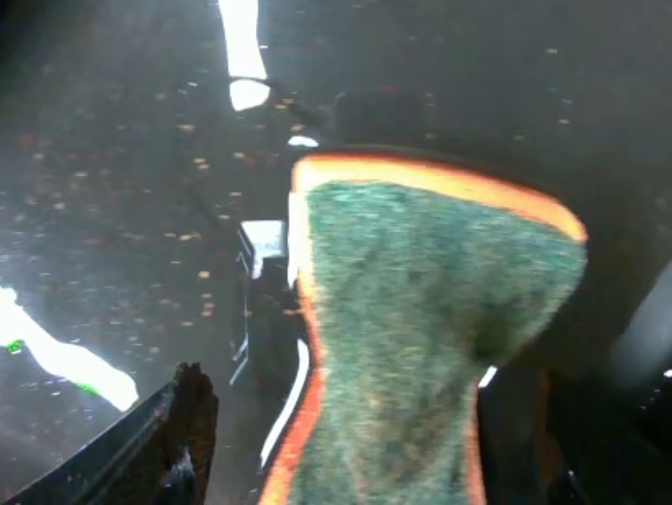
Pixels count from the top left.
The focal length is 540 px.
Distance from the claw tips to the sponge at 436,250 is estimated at 0.03 metres.
